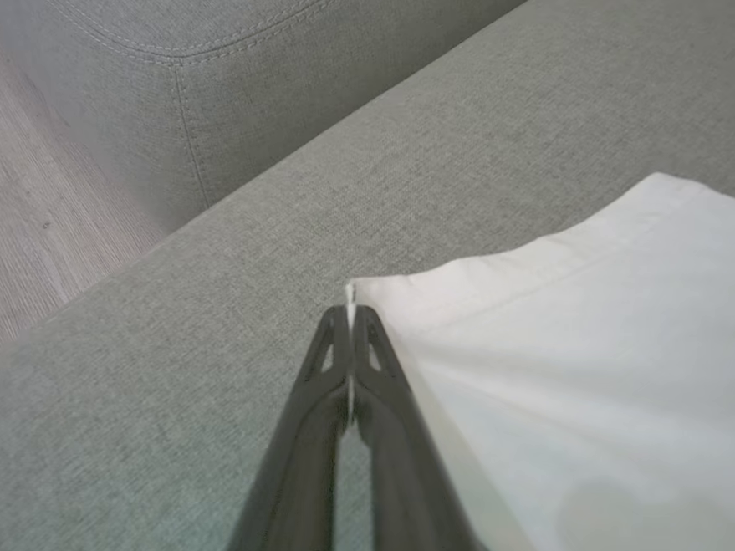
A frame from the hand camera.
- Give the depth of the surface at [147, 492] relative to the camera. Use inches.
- 4.3 inches
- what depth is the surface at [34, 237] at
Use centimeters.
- 54.8 centimeters
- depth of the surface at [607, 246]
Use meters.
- 0.141 meters
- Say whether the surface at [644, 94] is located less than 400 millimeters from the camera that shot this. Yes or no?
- yes
